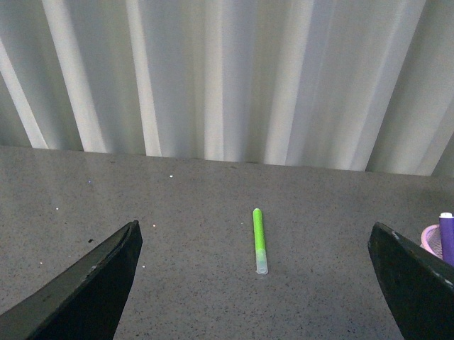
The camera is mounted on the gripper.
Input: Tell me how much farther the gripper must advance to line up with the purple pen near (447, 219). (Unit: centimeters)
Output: 19.8 cm
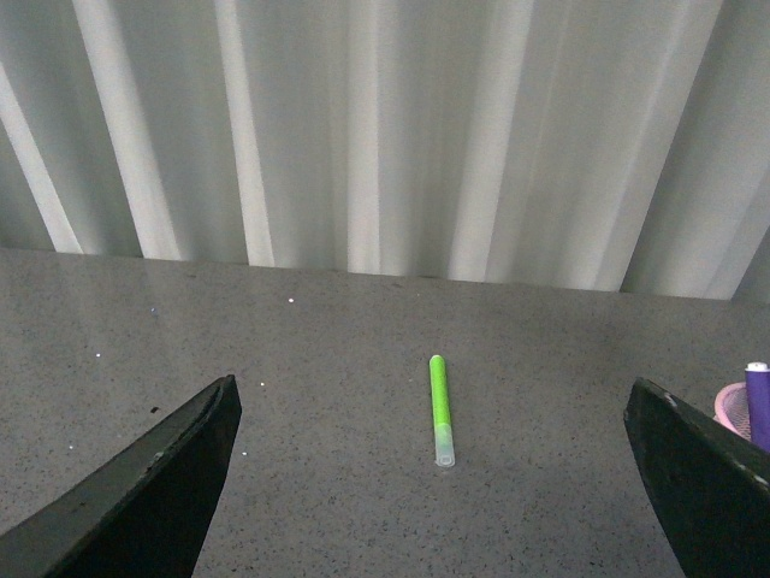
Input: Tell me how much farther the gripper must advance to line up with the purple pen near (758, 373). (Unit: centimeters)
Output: 19.5 cm
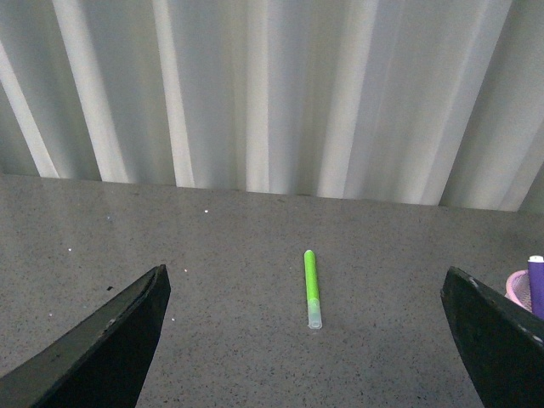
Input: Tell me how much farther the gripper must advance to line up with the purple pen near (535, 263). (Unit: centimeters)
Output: 19.8 cm
